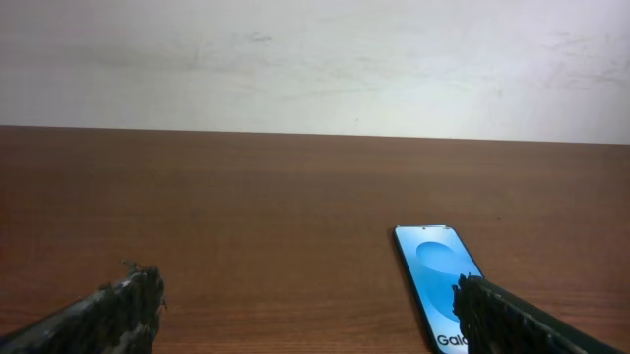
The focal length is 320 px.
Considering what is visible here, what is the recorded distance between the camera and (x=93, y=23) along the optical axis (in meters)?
0.51

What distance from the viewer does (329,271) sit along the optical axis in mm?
327

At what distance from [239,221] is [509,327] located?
1.128ft

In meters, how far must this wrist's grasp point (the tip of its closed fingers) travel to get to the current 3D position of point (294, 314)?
0.21

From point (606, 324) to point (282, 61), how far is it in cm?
54.0

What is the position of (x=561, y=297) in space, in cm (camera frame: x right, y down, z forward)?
(24.4, 11.9, 31.3)

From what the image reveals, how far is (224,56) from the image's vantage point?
55.0 centimetres

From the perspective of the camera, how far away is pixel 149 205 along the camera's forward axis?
406 mm

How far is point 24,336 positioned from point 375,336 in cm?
25.7

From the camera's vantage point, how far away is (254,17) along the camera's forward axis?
522 millimetres

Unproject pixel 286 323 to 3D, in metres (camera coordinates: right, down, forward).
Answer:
(-0.025, 0.125, 0.274)

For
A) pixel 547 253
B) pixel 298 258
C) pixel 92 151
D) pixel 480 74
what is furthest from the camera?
pixel 480 74

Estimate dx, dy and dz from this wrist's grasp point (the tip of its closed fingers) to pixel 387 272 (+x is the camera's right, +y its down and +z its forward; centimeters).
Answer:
(7.5, 6.5, 23.5)

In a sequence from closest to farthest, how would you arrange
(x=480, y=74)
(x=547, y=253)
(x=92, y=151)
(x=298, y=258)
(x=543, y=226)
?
(x=298, y=258) < (x=547, y=253) < (x=543, y=226) < (x=92, y=151) < (x=480, y=74)

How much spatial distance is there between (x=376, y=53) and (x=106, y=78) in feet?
1.56

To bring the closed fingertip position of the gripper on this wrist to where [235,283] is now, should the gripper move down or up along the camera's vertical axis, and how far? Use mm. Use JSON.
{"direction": "down", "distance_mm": 68}

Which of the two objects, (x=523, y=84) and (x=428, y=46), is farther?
(x=523, y=84)

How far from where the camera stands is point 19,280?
0.29m

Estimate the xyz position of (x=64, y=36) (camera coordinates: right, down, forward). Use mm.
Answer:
(-414, -233, 522)

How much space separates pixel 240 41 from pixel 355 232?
378 mm

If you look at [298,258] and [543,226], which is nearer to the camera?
[298,258]

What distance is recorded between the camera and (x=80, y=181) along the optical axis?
0.44 meters

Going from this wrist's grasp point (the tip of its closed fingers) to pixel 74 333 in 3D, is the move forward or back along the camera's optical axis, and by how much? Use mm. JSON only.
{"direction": "back", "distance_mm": 33}

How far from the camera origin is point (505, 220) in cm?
42.0

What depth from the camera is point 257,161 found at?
52.4 centimetres

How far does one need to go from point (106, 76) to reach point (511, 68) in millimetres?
729

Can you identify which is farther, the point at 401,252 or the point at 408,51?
the point at 408,51
